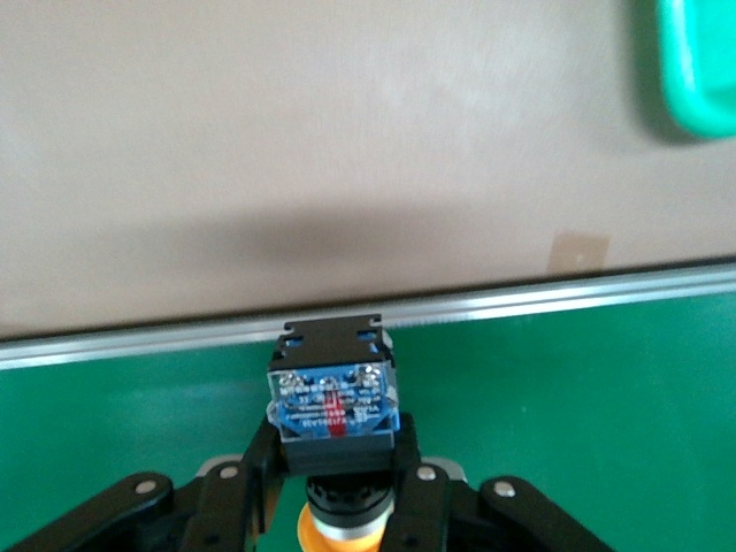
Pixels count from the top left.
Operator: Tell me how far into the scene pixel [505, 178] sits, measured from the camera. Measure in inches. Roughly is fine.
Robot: 9 in.
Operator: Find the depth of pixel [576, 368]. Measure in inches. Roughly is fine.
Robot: 9 in.
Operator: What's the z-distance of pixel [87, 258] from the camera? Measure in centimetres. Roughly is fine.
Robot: 25 cm.
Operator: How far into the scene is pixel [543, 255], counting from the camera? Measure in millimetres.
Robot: 236 mm.
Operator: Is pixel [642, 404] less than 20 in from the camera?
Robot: Yes.
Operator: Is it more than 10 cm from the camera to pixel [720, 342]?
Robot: Yes.
